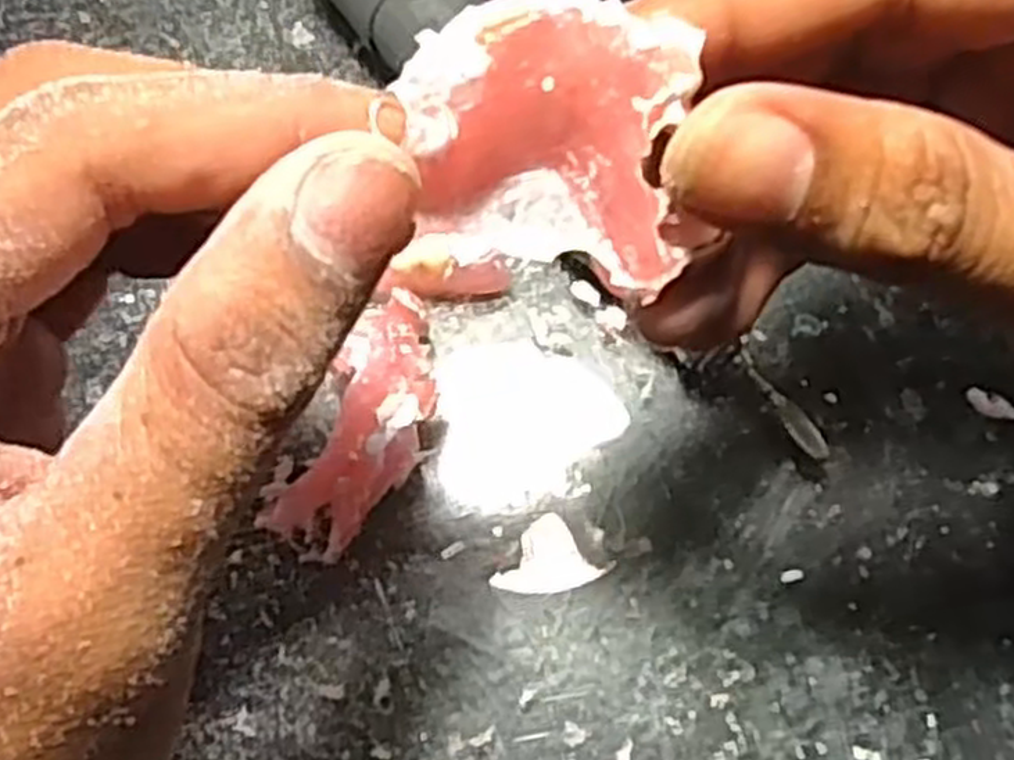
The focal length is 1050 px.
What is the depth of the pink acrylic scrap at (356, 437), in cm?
22.0
